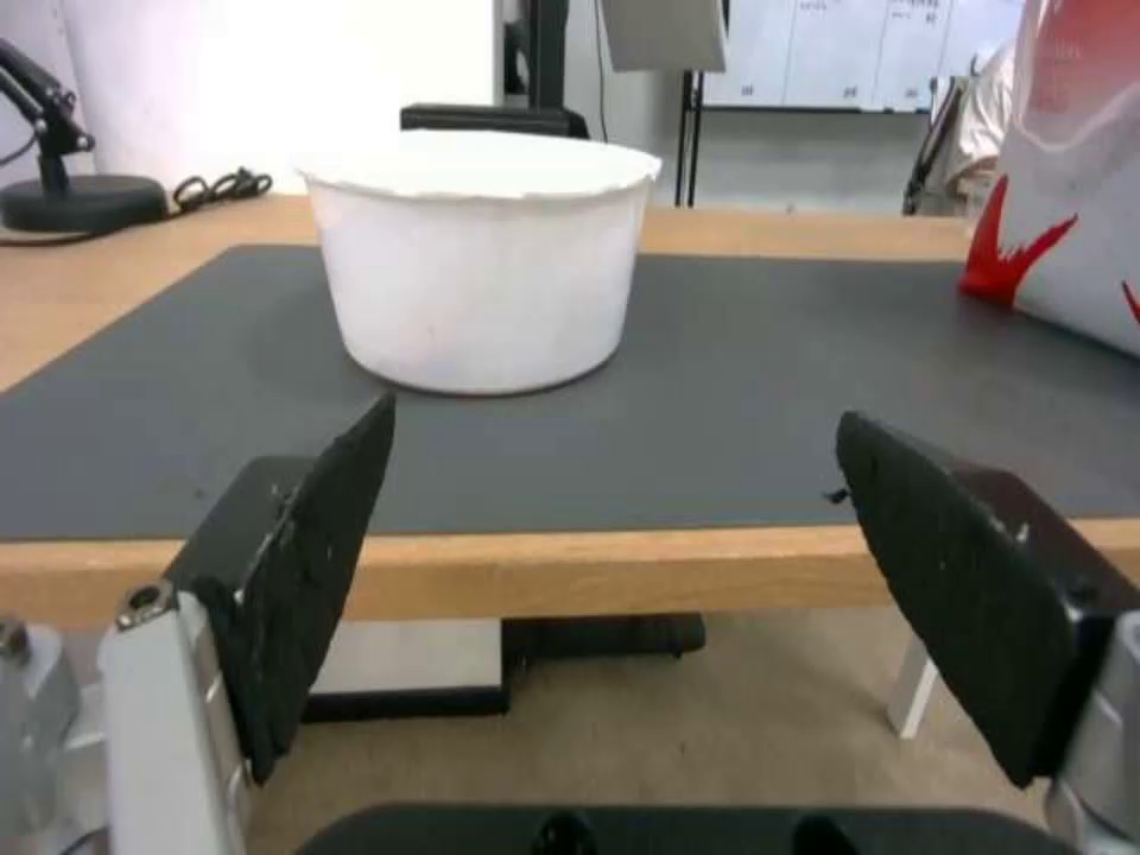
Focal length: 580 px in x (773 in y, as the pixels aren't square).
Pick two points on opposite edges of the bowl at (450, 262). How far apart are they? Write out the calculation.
True size ≈ 18.7 cm
Edge pixels: (322, 258), (633, 268)
Apparent size = √((633 − 322)² + (268 − 258)²) = 311 px
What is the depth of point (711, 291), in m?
0.52
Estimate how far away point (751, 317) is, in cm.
46.4
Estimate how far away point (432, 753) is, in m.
1.10
